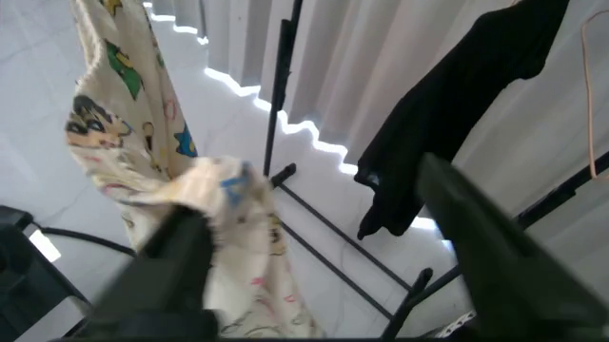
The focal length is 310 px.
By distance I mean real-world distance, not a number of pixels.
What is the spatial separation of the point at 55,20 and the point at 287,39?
5.976 ft

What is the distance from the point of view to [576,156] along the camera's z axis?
97.0 centimetres

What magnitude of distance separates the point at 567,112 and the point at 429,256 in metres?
0.688

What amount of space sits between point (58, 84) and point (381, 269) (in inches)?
70.05

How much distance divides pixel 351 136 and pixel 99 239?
114.7cm

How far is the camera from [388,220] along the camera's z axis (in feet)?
2.743

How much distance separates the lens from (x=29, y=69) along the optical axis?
1.571 meters

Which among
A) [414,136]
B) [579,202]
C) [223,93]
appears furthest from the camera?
[223,93]

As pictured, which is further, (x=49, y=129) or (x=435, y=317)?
(x=49, y=129)

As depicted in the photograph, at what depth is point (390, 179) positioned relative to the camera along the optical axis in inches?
28.40

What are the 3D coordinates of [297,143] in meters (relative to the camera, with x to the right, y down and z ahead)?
(-0.024, -0.131, 1.531)

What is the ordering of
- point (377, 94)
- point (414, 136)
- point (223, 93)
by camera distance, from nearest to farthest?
1. point (414, 136)
2. point (377, 94)
3. point (223, 93)

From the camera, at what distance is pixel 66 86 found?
154.6 cm

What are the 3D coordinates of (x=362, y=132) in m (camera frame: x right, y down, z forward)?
(0.287, -0.182, 1.481)

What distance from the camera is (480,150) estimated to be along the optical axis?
1164 millimetres

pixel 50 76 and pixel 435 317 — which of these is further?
pixel 50 76

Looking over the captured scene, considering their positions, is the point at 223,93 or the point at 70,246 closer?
the point at 70,246

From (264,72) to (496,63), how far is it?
1.274 metres

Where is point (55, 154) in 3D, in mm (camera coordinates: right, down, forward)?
(-1044, -68, 1292)

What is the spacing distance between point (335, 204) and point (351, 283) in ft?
1.126

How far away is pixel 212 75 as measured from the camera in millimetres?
1749

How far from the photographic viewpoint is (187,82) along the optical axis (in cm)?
168.6

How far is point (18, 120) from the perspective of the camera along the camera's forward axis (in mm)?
1378
